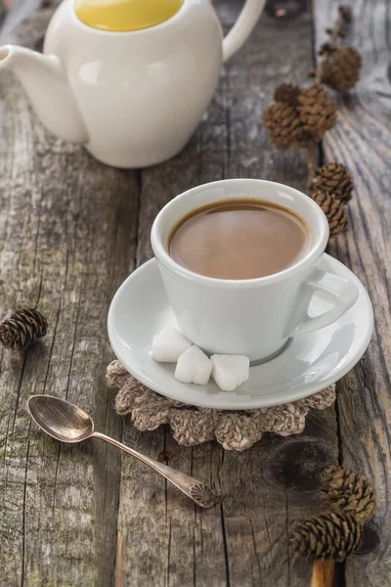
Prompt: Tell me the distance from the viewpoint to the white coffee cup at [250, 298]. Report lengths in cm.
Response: 58.7

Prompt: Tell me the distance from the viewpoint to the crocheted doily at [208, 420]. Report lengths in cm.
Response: 61.3

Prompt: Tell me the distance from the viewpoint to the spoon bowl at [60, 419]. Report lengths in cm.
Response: 62.7

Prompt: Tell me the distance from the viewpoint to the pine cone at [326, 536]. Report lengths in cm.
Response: 55.1

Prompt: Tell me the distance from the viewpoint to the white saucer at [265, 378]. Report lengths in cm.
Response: 61.7

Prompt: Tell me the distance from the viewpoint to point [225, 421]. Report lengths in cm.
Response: 61.0

